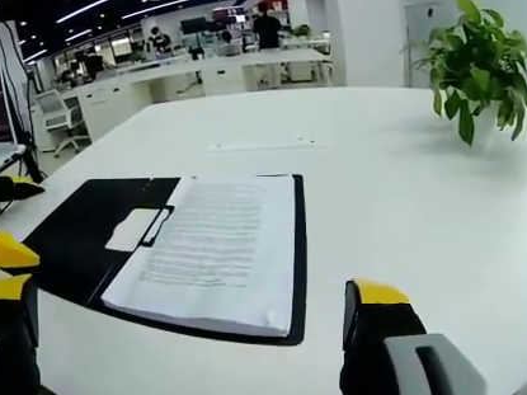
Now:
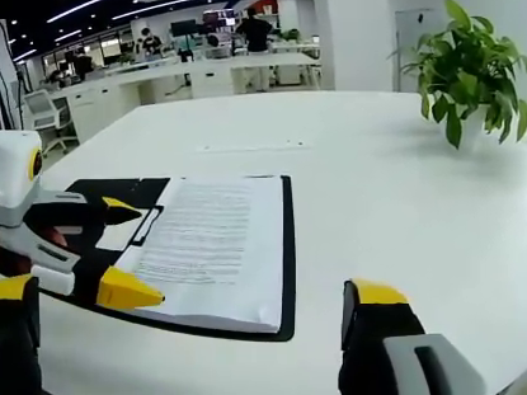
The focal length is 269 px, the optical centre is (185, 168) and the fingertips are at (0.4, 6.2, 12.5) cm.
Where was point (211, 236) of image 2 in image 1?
[221, 237]
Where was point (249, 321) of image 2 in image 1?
[258, 325]
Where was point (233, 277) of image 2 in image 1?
[243, 279]
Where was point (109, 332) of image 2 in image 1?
[115, 333]
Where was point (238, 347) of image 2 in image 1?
[246, 350]
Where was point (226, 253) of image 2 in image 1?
[236, 254]
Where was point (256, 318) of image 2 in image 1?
[265, 322]
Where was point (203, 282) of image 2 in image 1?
[213, 284]
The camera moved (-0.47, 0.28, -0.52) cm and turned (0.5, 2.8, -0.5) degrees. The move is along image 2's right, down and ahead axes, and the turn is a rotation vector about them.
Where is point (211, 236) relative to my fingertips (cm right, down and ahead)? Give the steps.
In image 1: (221, 237)
Lens distortion: small
Corrected for the turn = (221, 237) rotated by (-0.5, -2.8, 0.5) degrees = (207, 239)
Parallax in x = 207 - 211 = -4 px, too small to triangulate
Estimated depth: about 35.0 cm
Right of the camera: about 3.5 cm
Down from the camera: about 9.2 cm
Offset = (right, down, depth) - fingertips = (3.5, 9.2, 35.0) - (0.4, 6.2, 12.5) = (3.1, 3.0, 22.5) cm
If I closed now, would that point be between the fingertips? no
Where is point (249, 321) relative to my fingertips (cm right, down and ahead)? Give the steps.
In image 1: (258, 325)
Lens distortion: too large to triangulate
Estimated depth: about 22.1 cm
Right of the camera: about 6.1 cm
Down from the camera: about 14.7 cm
Offset = (right, down, depth) - fingertips = (6.1, 14.7, 22.1) - (0.4, 6.2, 12.5) = (5.7, 8.5, 9.6) cm
If I closed now, would that point be between the fingertips? no
